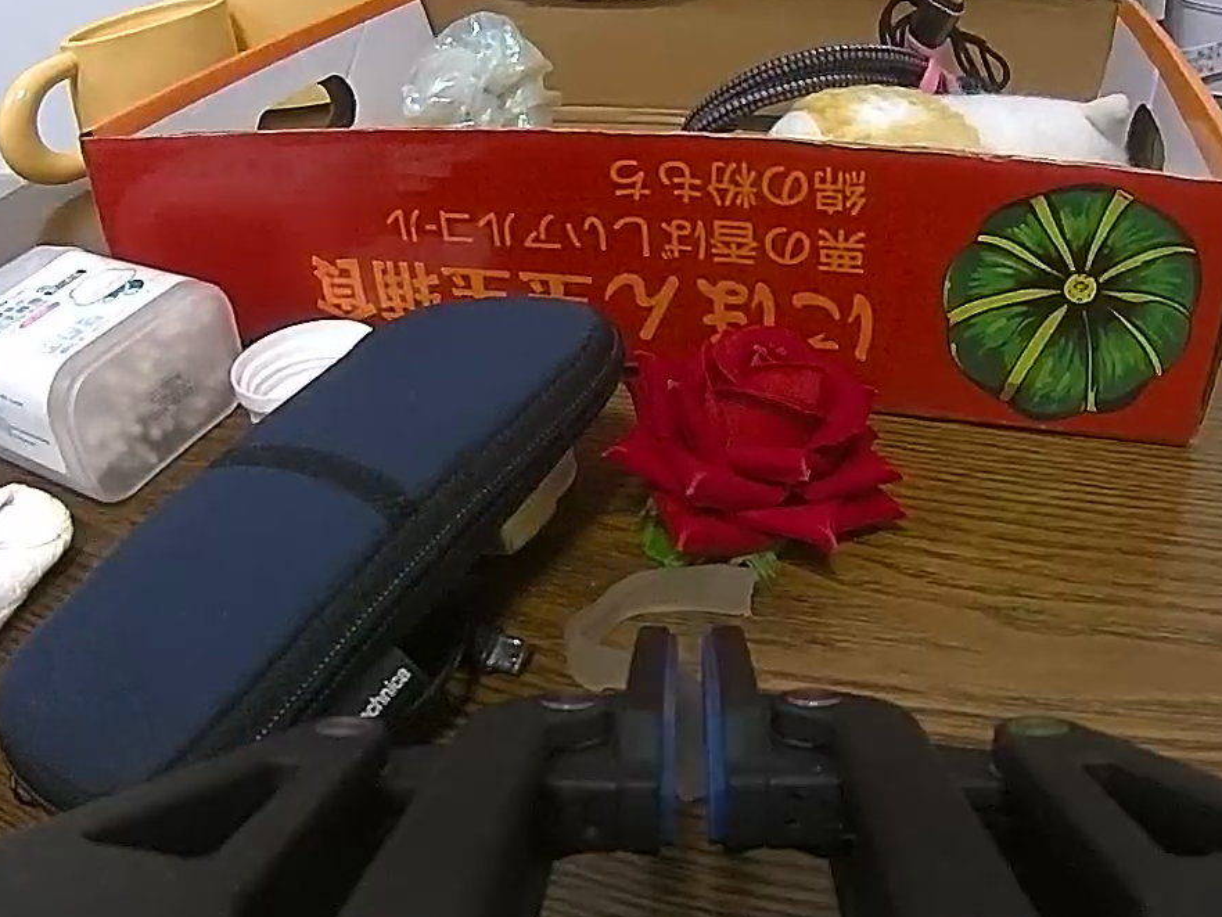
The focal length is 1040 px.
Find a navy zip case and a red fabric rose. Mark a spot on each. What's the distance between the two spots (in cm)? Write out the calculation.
Navy zip case: at (237, 621), depth ≈ 14.1 cm
Red fabric rose: at (753, 452), depth ≈ 19.6 cm
Difference in the image plane ≈ 8.3 cm
Depth difference = 19.6 - 14.1 = 5.5 cm
Distance = √(difference in the image plane² + depth difference²) = √(8.3² + 5.5²) = 10.0 cm
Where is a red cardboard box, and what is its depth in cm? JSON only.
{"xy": [991, 290], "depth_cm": 22.2}
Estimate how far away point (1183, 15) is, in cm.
49.6
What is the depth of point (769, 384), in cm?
20.1
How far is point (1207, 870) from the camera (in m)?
0.058
